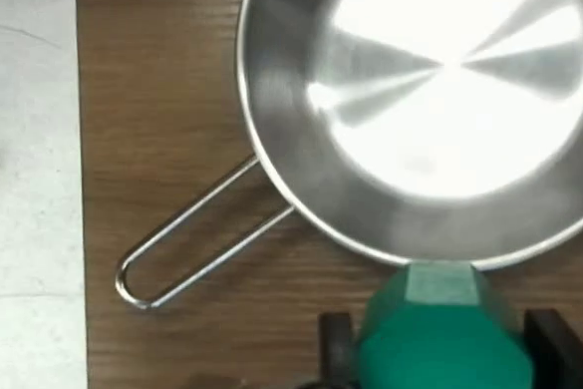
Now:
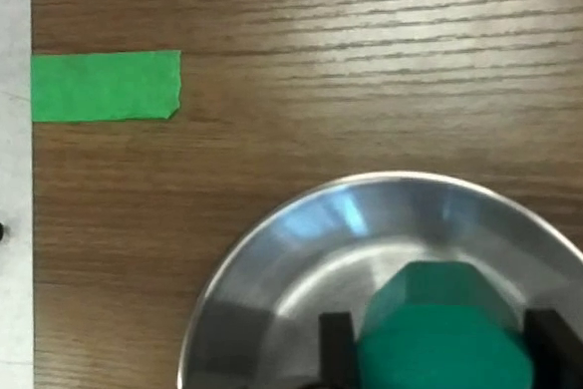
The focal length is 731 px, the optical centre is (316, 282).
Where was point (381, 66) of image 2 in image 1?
out of view
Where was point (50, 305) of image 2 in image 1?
[100, 40]
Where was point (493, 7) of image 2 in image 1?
out of view
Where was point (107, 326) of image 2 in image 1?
[157, 55]
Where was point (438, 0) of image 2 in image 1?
out of view
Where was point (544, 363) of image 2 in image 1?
on the gripper
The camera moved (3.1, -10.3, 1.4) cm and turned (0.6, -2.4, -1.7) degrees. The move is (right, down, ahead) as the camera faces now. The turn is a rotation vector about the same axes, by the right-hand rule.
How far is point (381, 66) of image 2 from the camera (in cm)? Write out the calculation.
Same point in image 1: out of view, so can't triangulate
Estimated depth ≈ 24.4 cm
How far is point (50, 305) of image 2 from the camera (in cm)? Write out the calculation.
Same point in image 1: (100, 40)
Lens distortion: small
With the camera's turn undone = (100, 40) rotated by (-0.6, 2.4, 1.7) degrees = (141, 45)
Parallax in y = 45 − 305 = -260 px
Pixels from centre = 45 − 282 = -237 px
Depth = (focal length × move down − pixels from centre × move ahead) / parallax = (731 × (-10.3) − (-237) × 1.4) / (-260) = (-7529.3 − (-331.8)) / (-260) = -7197.5 / (-260) = 27.7 cm
